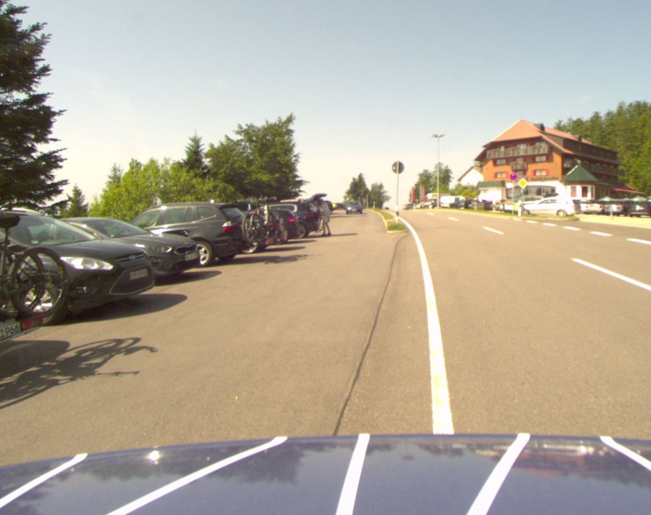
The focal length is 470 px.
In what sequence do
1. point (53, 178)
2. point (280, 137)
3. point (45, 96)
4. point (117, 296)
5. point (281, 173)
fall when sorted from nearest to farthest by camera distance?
point (117, 296)
point (45, 96)
point (53, 178)
point (280, 137)
point (281, 173)

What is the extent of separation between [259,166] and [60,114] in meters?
26.7

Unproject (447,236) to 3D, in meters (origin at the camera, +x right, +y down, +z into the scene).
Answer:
(5.13, -0.89, 19.19)

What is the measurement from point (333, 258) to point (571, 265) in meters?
6.13

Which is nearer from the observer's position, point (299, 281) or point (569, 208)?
point (299, 281)

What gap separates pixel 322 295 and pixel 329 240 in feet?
37.8

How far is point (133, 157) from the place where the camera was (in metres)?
58.2

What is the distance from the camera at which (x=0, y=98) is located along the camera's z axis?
48.9 feet

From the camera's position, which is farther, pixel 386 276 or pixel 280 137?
pixel 280 137

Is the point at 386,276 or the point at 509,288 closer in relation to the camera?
the point at 509,288

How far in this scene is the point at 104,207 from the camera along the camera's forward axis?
34908 millimetres

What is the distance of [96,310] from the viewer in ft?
21.9

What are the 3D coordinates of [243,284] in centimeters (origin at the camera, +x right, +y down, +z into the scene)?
(-160, 50, 987)

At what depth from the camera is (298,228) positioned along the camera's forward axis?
1806 cm

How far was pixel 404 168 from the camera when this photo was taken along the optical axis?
22290 millimetres

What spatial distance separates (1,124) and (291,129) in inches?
1196

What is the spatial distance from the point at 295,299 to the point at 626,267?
24.2ft

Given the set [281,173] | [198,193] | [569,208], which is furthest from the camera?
[281,173]

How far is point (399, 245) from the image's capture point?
16.4 metres

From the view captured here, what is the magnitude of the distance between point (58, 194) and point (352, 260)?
10.9 m

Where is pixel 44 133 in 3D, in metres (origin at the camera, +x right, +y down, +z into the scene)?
(-8.53, -3.85, 14.91)

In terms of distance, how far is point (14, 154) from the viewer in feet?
48.1

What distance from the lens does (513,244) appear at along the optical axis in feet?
50.1
